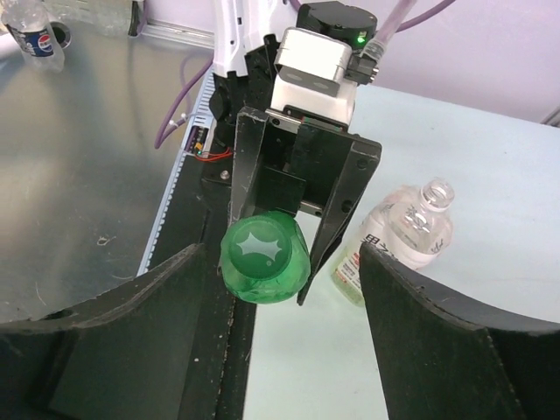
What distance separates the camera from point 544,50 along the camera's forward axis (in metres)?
0.729

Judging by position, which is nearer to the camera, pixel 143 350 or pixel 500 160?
pixel 143 350

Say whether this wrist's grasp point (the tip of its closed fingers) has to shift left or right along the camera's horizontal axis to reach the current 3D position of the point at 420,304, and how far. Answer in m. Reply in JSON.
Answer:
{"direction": "right", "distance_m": 0.034}

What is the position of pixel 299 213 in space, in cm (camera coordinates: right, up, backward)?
(2.5, -0.2, -54.9)

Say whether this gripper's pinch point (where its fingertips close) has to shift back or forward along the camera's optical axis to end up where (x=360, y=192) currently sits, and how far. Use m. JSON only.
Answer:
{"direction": "forward", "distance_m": 0.095}

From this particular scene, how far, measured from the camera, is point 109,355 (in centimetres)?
6.9

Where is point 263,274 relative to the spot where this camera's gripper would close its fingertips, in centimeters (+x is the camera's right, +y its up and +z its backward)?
(-0.8, -1.2, -1.1)

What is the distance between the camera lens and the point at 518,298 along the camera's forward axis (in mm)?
539

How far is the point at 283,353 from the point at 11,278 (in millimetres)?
347

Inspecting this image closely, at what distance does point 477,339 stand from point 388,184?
59.2 centimetres

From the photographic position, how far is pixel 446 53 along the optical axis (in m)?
0.753

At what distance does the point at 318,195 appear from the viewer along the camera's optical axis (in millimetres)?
287

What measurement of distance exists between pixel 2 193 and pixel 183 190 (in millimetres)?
244

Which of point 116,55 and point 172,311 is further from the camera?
point 116,55

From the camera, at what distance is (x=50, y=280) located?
422 mm

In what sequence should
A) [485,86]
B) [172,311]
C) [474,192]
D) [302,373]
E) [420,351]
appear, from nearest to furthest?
[420,351] → [172,311] → [302,373] → [474,192] → [485,86]

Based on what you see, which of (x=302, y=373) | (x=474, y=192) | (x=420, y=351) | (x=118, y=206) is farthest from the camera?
(x=474, y=192)

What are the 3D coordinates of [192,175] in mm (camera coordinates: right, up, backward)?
(-146, 58, -546)

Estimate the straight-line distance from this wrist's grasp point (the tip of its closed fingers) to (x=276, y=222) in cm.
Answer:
1.7

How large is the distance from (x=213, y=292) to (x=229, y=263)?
28.3 cm

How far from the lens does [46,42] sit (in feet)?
1.809

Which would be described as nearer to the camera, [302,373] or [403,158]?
[302,373]

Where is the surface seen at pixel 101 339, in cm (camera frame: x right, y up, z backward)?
(-3.5, -2.5, -6.6)

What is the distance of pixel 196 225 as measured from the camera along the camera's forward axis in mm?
501

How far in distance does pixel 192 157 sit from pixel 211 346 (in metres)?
0.301

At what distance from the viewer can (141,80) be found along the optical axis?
0.646m

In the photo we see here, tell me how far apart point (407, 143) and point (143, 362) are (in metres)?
0.693
